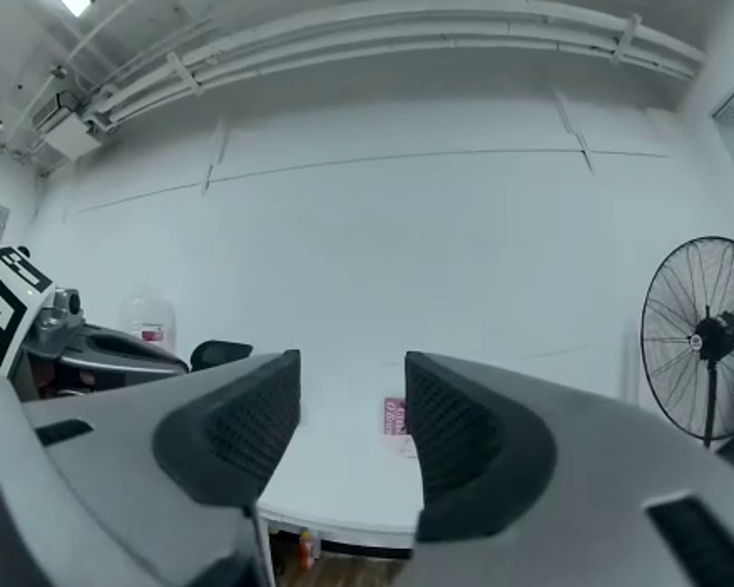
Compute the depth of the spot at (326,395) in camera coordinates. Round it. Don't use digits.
one hundred nineteen centimetres
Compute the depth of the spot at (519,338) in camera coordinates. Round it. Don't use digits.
one hundred nine centimetres
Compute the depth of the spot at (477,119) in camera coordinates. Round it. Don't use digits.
one hundred twenty-two centimetres
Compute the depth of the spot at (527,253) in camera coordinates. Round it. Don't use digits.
one hundred twelve centimetres
